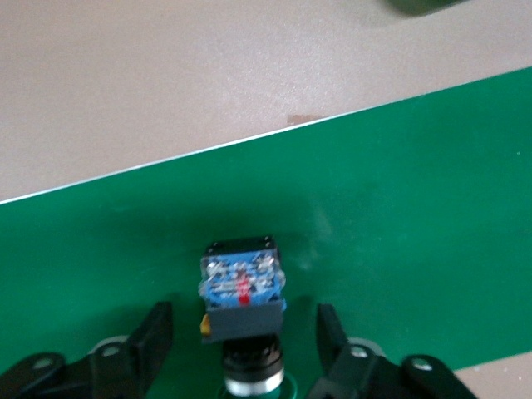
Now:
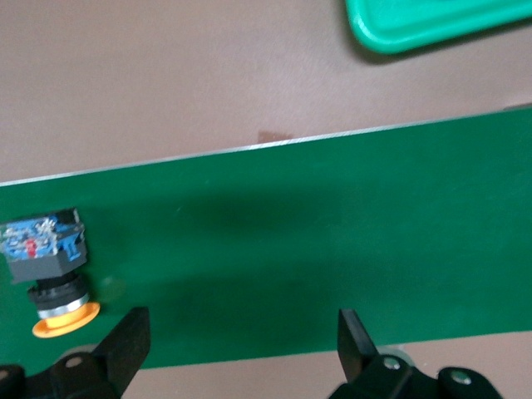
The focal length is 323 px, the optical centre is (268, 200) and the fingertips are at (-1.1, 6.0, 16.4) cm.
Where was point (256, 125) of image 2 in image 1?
[284, 109]
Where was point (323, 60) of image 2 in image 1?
[357, 20]
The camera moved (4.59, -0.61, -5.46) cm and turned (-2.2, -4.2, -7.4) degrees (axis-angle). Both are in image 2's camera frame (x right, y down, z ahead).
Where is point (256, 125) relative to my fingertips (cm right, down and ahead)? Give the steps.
Same point in image 1: (284, 109)
Lens distortion: small
Corrected for the turn = (284, 109) rotated by (2.2, 4.2, 7.4) degrees = (321, 99)
Disparity in x = 321 − 256 = 65 px
Pixels from centre = 321 − 268 = 53 px
Depth = (focal length × move right − pixels from centre × move ahead) ÷ disparity = (323 × 4.59 − 53 × (-5.46)) ÷ 65 = (1482.57 − (-289.38)) ÷ 65 = 1771.95 ÷ 65 = 27.3 cm
Right of the camera = (x − centre x) × depth ÷ focal length = (256 − 268) × 27.3 ÷ 323 = -1.0 cm
Down from the camera = (y − centre y) × depth ÷ focal length = (125 − 200) × 27.3 ÷ 323 = -6.3 cm
Offset = (right, down, depth) − fingertips = (-1.0, -6.3, 27.3) − (-1.1, 6.0, 16.4) = (0.1, -12.3, 10.9) cm
Between the fingers? no
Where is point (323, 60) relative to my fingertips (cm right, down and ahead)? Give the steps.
Same point in image 1: (357, 20)
Lens distortion: small
Corrected for the turn = (357, 20) rotated by (2.2, 4.2, 7.4) degrees = (410, 14)
Disparity in x = 410 − 323 = 87 px
Pixels from centre = 410 − 268 = 142 px
Depth = (focal length × move right − pixels from centre × move ahead) ÷ disparity = (323 × 4.59 − 142 × (-5.46)) ÷ 87 = (1482.57 − (-775.32)) ÷ 87 = 2257.89 ÷ 87 = 26.0 cm
Right of the camera = (x − centre x) × depth ÷ focal length = (323 − 268) × 26.0 ÷ 323 = 4.4 cm
Down from the camera = (y − centre y) × depth ÷ focal length = (60 − 200) × 26.0 ÷ 323 = -11.3 cm
Offset = (right, down, depth) − fingertips = (4.4, -11.3, 26.0) − (-1.1, 6.0, 16.4) = (5.5, -17.3, 9.6) cm
Between the fingers? no
